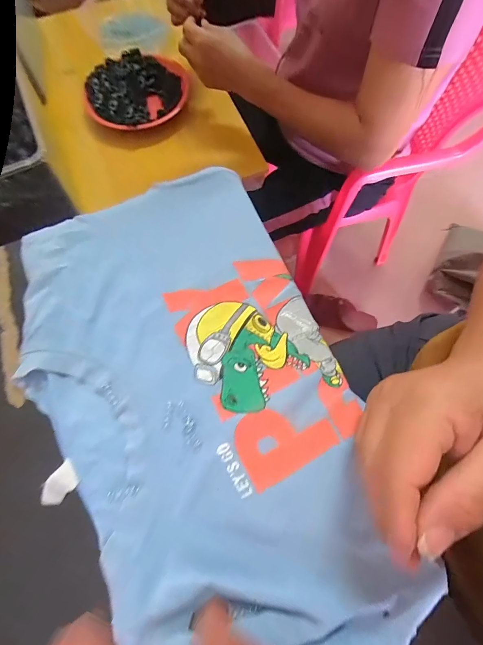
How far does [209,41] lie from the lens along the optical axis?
1.544 ft

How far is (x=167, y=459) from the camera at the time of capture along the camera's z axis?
20.1 cm

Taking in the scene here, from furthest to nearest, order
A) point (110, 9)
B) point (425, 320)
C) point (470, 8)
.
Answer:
point (110, 9)
point (470, 8)
point (425, 320)

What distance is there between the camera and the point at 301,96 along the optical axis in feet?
1.52

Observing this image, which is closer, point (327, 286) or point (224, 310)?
point (224, 310)

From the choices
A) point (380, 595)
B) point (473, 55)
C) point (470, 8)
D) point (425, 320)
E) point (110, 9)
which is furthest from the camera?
point (110, 9)

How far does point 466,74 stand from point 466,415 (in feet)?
2.63

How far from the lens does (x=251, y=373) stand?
22.1 centimetres

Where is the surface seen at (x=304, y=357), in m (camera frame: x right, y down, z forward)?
(0.046, 0.025, 0.223)

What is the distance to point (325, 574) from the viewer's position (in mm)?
175

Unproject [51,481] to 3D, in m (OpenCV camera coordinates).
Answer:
(-0.118, 0.099, 0.192)

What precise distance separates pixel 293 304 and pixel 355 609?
0.606 feet

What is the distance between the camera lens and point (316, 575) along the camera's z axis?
175mm

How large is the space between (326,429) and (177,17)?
2.288 feet

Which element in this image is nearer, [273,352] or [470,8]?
[273,352]

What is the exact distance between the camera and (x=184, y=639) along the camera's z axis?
16.4cm

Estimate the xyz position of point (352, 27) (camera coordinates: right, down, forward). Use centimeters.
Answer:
(16.9, -44.6, 46.7)

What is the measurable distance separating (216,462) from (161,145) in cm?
59.2

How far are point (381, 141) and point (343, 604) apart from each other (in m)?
0.56

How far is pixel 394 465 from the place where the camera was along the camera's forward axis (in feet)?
0.48

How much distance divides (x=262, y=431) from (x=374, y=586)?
0.10 meters

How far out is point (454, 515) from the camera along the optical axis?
0.442 ft

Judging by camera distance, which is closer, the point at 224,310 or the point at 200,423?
the point at 200,423
